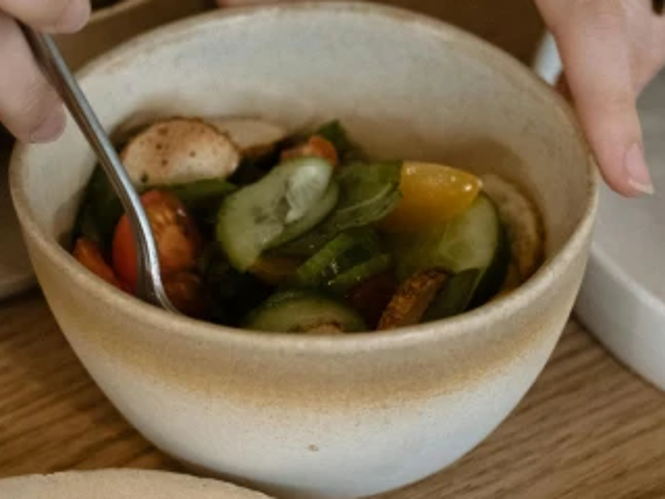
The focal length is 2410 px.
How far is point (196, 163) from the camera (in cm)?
68.4
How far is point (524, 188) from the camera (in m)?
0.682
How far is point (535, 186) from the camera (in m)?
0.677
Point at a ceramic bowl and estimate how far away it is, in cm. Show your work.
Position in the image: (323, 377)
Edges: (127, 414), (526, 69)
Size in the image = √((526 - 127)² + (414 - 69)²) = 527 px
Actual size ≈ 13.7 cm
Distance from the camera = focal length · actual size / size in the image = 2410 · 13.7 / 527 = 62.7 cm
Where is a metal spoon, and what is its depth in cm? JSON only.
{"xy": [55, 57], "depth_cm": 65.4}
